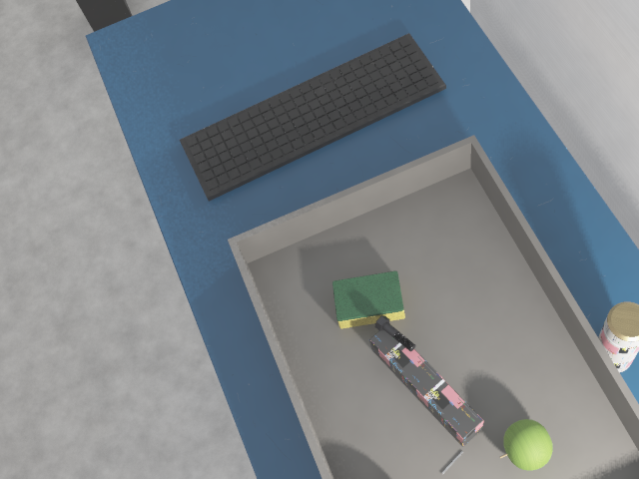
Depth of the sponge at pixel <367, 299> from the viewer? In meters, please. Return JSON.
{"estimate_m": 1.185}

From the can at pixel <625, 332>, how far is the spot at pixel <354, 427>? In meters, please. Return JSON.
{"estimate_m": 0.382}

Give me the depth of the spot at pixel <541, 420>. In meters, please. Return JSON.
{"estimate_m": 1.105}

